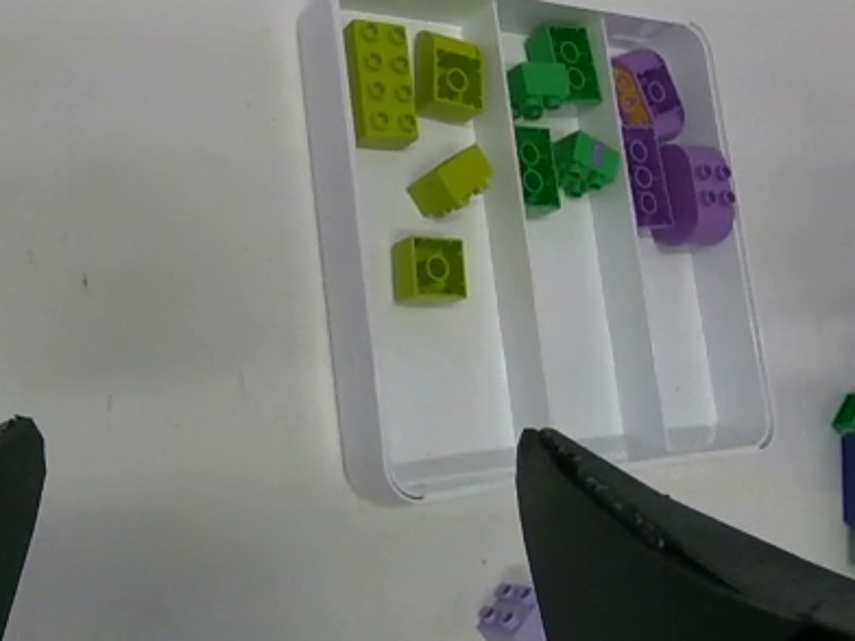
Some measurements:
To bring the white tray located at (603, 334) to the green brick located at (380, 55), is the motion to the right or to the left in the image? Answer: left
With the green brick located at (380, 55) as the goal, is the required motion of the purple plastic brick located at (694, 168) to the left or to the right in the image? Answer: left
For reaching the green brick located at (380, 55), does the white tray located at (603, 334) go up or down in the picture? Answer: up
